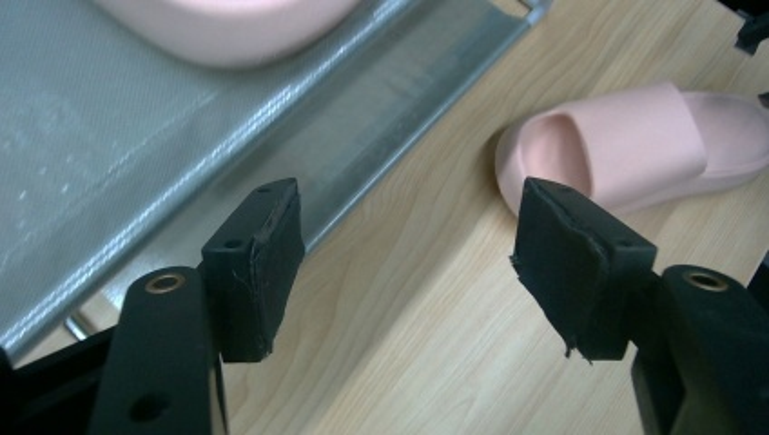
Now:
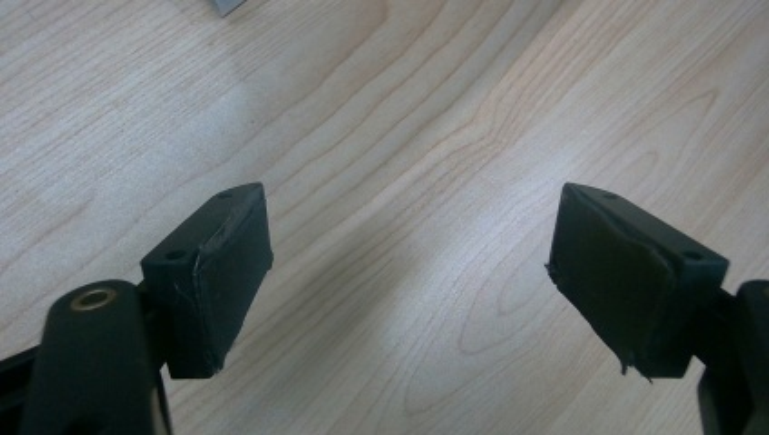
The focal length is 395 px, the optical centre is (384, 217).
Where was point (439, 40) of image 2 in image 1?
[280, 403]
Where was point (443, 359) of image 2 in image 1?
out of view
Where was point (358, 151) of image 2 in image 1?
out of view
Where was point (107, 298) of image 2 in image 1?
on the gripper
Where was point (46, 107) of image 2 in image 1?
out of view
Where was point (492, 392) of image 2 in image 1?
out of view
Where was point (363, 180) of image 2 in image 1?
out of view
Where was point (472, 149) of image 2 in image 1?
out of view
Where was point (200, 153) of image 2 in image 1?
out of view
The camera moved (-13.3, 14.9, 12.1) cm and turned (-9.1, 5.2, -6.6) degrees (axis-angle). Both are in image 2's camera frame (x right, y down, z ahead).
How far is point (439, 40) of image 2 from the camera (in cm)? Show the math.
Same point in image 1: (280, 403)
Lens distortion: small
Corrected for the turn = (280, 403) rotated by (9.1, -5.2, 6.6) degrees = (231, 321)
Parallax in y = 321 − 40 = 281 px
Pixels from centre = 321 − 217 = 104 px
Depth = (focal length × move down − pixels from centre × move ahead) / parallax = (395 × 14.9 − 104 × 12.1) / 281 = (5885.5 − 1258.4) / 281 = 4627.1 / 281 = 16.5 cm
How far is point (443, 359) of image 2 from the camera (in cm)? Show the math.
Same point in image 1: out of view, so can't triangulate
Estimated depth ≈ 14.8 cm
